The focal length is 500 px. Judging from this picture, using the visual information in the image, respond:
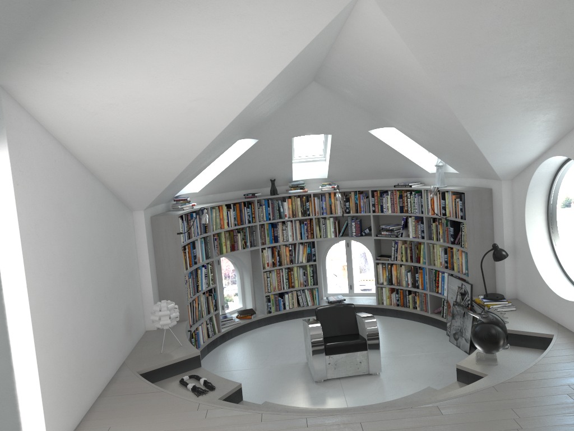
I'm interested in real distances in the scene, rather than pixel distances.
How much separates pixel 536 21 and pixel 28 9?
2945 mm

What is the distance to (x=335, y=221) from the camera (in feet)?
26.7

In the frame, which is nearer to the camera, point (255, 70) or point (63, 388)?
point (255, 70)

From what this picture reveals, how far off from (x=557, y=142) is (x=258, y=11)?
145 inches

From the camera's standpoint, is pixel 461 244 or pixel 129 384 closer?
pixel 129 384

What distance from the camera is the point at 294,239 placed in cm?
814

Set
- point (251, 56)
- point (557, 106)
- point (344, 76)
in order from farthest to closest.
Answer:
1. point (344, 76)
2. point (557, 106)
3. point (251, 56)

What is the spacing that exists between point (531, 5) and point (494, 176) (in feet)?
11.0

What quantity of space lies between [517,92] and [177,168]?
307 centimetres

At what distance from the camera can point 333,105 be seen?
644 centimetres

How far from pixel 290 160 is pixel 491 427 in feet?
16.0

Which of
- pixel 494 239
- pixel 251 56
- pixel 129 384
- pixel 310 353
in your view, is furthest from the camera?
pixel 494 239

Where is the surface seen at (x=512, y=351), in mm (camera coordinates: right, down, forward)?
(2295, 1538, 5066)

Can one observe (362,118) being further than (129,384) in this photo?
Yes

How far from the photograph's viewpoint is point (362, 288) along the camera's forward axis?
107 feet

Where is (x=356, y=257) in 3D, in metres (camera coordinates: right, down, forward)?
(4.58, 3.76, 32.62)

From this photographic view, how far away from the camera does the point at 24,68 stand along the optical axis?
122 inches

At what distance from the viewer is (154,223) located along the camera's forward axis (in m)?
6.24

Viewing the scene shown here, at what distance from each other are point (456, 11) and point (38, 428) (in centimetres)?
387

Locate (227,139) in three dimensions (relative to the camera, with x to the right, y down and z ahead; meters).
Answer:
(-0.62, -0.63, 5.15)

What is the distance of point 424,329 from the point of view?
23.8 ft

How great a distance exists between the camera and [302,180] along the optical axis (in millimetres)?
8216

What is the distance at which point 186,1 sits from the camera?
2662 millimetres
